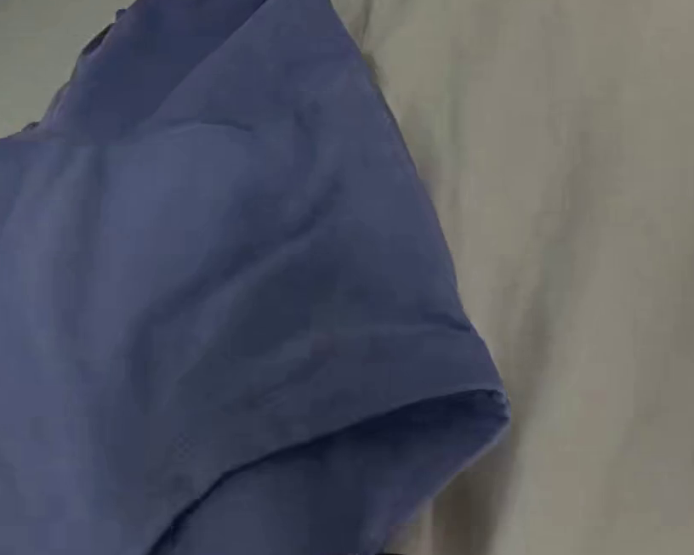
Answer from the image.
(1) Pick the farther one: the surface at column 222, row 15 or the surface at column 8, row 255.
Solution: surface at column 222, row 15
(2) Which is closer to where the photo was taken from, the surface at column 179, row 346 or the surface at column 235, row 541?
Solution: surface at column 235, row 541
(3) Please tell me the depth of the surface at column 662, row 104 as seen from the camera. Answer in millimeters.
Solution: 172
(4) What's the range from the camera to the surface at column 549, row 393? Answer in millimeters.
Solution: 132
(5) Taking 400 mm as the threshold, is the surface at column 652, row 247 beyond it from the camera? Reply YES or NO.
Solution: NO
